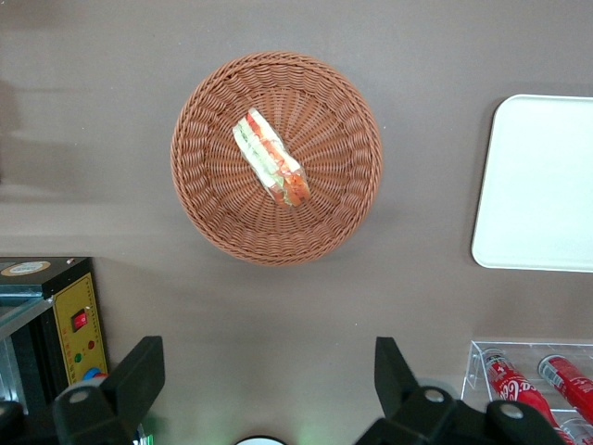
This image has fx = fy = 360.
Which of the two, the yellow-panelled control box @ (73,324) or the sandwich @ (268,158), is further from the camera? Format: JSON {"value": "yellow-panelled control box"}
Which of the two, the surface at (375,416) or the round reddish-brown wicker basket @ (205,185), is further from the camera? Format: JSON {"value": "surface at (375,416)"}
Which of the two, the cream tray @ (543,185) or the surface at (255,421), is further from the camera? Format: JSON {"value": "surface at (255,421)"}
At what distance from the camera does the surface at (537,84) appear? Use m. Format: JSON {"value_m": 0.514}
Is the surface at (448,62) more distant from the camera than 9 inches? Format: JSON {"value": true}
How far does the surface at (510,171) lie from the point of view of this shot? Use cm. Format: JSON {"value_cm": 54.3}
